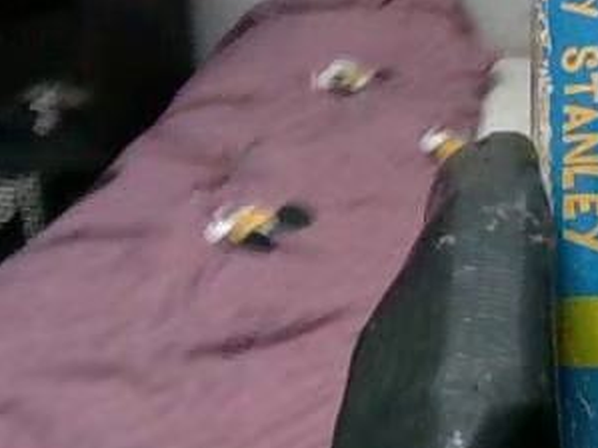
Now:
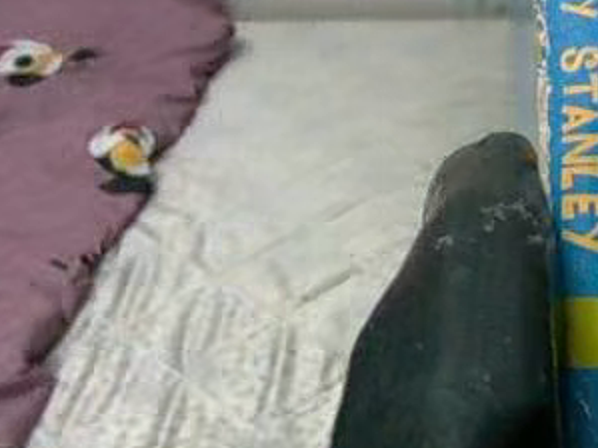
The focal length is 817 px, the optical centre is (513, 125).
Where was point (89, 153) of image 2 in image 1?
[419, 147]
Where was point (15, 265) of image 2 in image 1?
[393, 223]
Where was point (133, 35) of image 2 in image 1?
[419, 61]
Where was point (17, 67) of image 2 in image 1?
[334, 81]
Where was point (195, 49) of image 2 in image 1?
[470, 73]
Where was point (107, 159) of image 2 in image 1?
[434, 152]
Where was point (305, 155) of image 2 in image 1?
hidden
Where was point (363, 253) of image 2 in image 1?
out of view
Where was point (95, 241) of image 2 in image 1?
hidden
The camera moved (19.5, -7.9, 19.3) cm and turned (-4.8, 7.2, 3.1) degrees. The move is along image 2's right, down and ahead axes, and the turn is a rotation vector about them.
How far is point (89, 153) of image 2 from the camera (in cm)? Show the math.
Same point in image 1: (419, 147)
Lens distortion: small
With the camera's turn undone = (419, 147) rotated by (4.8, -7.2, -3.1) degrees = (312, 86)
Parallax in x = 312 - 89 = 223 px
Pixels from centre = 312 - 513 = -201 px
Depth = (focal length * move right - pixels from centre * move ahead) / parallax = (817 * 19.5 - (-201) * 19.3) / 223 = (15931.5 - (-3879.3)) / 223 = 19810.8 / 223 = 88.8 cm
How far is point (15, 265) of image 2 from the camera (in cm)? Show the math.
Same point in image 1: (393, 223)
Lens distortion: small
With the camera's turn undone = (393, 223) rotated by (4.8, -7.2, -3.1) degrees = (291, 165)
Parallax in x = 291 - 15 = 276 px
Pixels from centre = 291 - 513 = -222 px
Depth = (focal length * move right - pixels from centre * move ahead) / parallax = (817 * 19.5 - (-222) * 19.3) / 276 = (15931.5 - (-4284.6)) / 276 = 20216.1 / 276 = 73.2 cm
